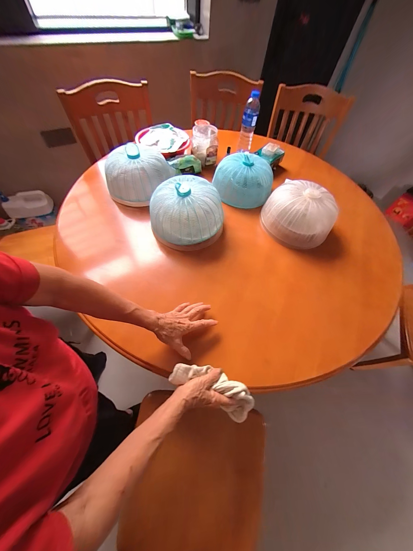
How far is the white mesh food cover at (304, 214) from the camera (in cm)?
69.0
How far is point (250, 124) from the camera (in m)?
0.88
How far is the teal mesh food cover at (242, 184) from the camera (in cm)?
78.0
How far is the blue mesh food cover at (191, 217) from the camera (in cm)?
63.5
